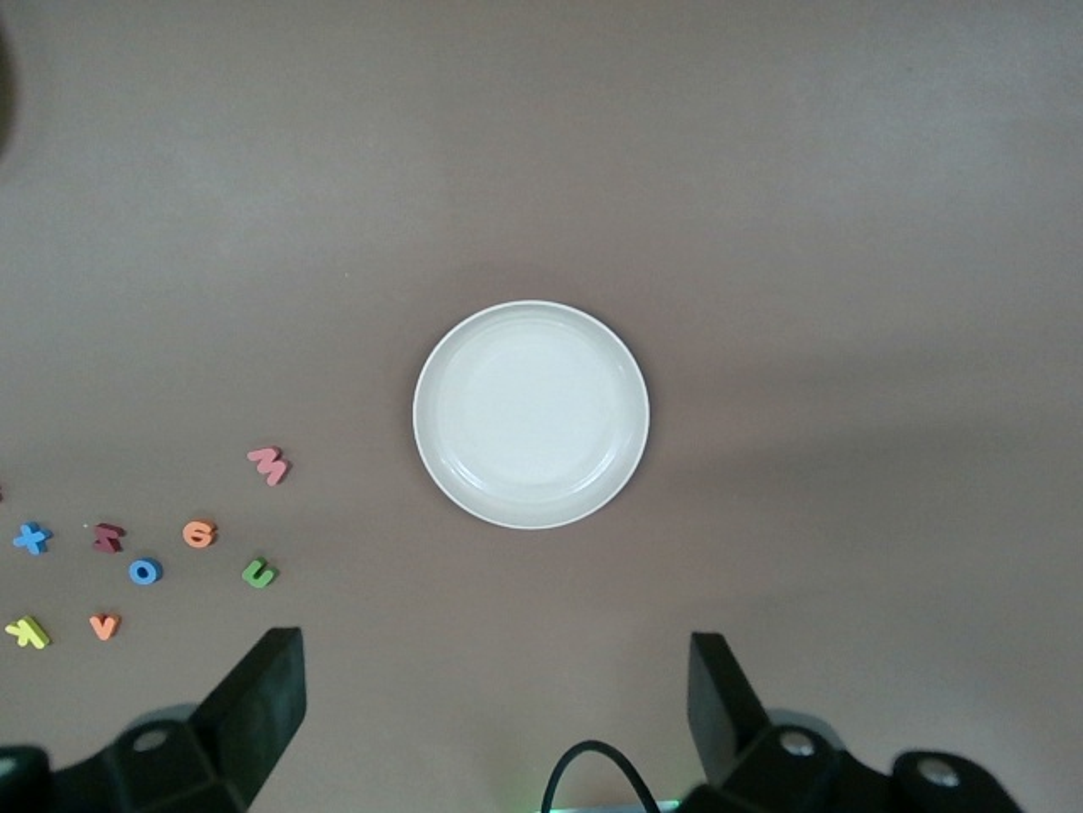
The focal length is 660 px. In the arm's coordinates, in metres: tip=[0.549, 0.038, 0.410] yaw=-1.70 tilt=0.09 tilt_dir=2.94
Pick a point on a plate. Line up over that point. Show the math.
Plate: pixel (532, 410)
Going straight down, the gripper lands at: (531, 380)
Offset right in the image ≈ 0.001 m
Offset up in the image ≈ -0.027 m
Image right, in the arm's axes = (cos(yaw), sin(yaw)) = (cos(-1.70), sin(-1.70)) = (-0.129, -0.992)
Image up, in the arm's axes = (-sin(yaw), cos(yaw)) = (0.992, -0.129)
Move = offset right × image right + offset up × image up = 0.001 × (-0.129, -0.992) + (-0.027) × (0.992, -0.129) = (-0.027, 0.002) m
Goal = tip + move = (0.549, 0.038) + (-0.027, 0.002) = (0.522, 0.040) m
Length of the move = √((-0.027)² + 0.002²) = 0.027 m
Lined up already (within 0.02 m)? 0.027 ≥ 0.02, so no
